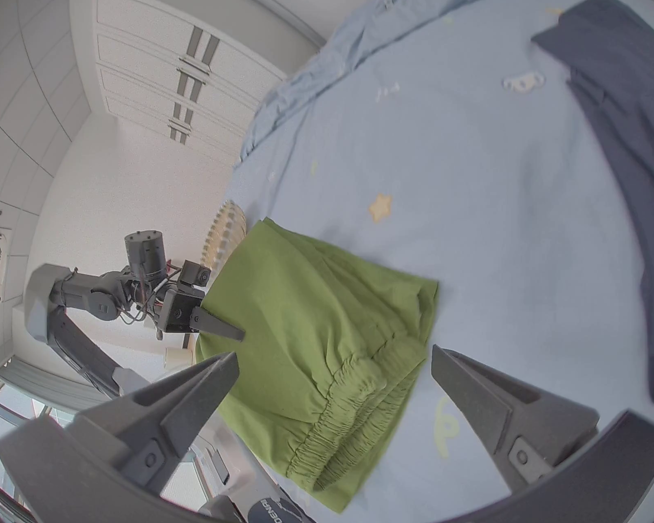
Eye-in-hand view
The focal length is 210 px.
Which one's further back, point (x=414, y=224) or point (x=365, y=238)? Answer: Point (x=365, y=238)
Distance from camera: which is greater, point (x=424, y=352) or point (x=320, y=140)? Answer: Point (x=320, y=140)
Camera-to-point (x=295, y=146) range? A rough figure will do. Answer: 53 centimetres
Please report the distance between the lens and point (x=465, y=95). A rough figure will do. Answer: 19 centimetres
